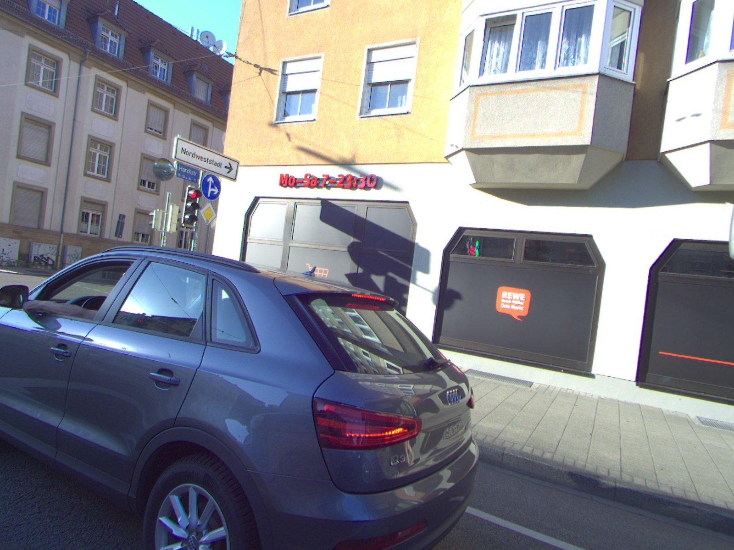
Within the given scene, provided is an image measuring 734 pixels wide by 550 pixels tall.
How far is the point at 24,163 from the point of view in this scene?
22245 mm

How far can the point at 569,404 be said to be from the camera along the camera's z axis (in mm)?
7227

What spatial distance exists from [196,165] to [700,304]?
32.9ft

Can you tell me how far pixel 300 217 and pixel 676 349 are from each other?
814 cm

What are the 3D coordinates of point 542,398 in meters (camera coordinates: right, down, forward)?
(2.82, 1.92, 7.42)

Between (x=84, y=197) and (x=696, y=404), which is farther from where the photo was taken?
(x=84, y=197)

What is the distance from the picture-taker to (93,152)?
83.5ft

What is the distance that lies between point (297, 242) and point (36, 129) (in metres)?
20.2

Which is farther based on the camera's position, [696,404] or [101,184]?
[101,184]

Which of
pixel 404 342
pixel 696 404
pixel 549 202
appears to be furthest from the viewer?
pixel 549 202

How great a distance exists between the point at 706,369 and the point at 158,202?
29393 mm

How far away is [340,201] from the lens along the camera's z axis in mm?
10865

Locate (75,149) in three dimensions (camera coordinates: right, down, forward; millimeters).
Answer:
(-16047, -6654, 24254)

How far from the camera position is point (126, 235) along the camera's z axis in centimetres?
2727

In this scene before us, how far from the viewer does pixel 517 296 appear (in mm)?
8940

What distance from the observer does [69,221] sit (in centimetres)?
2430

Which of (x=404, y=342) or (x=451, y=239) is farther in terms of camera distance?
(x=451, y=239)

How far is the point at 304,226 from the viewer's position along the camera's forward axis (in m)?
11.3

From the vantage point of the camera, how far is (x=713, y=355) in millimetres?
7583

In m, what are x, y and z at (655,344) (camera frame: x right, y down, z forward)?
(4.88, 1.14, 7.93)

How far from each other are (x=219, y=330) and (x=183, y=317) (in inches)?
44.0

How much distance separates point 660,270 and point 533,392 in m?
2.93

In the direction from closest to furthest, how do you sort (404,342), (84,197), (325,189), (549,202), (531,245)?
(404,342) → (549,202) → (531,245) → (325,189) → (84,197)
